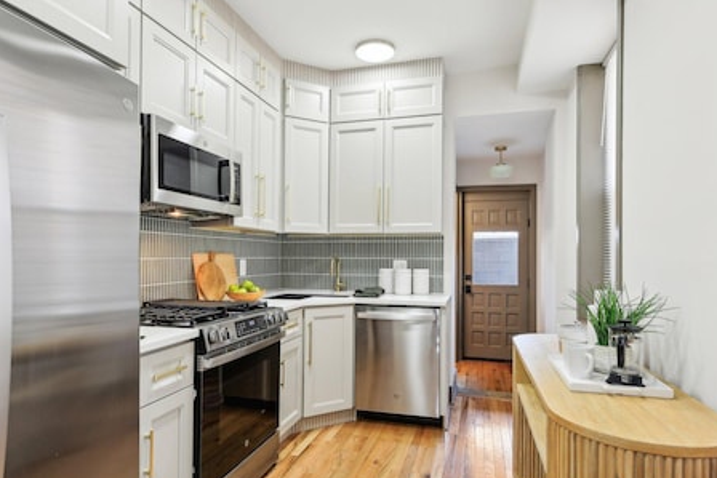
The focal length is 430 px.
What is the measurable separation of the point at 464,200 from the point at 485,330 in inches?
64.7

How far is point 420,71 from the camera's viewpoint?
3473mm

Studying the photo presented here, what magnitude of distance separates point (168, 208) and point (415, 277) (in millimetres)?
1985

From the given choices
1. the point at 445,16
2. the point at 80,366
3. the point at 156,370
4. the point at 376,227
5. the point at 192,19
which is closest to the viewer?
the point at 80,366

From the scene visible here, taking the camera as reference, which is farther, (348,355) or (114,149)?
(348,355)

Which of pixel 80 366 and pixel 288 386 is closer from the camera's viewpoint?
pixel 80 366

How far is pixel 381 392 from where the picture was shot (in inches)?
122

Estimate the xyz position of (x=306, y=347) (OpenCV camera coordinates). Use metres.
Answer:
(-0.35, 0.75, 2.92)

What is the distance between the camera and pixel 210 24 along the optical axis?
8.29 feet

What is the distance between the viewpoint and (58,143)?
1094mm

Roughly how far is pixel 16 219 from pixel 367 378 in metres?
2.52

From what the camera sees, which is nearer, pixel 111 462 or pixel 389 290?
pixel 111 462

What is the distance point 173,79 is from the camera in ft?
7.15

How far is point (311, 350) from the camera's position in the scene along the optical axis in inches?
116

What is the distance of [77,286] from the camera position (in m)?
1.14

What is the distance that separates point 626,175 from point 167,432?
228 cm

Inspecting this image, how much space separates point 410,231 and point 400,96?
3.52ft

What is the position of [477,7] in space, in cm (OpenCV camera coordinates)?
(74, -143, 274)

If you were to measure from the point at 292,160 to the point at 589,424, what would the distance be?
110 inches

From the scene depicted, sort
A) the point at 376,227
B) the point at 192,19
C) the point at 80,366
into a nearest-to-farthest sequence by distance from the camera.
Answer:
the point at 80,366
the point at 192,19
the point at 376,227

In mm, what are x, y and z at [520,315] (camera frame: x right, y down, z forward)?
(1966, 939, 5225)

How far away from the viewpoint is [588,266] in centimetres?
282

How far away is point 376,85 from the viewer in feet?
11.6
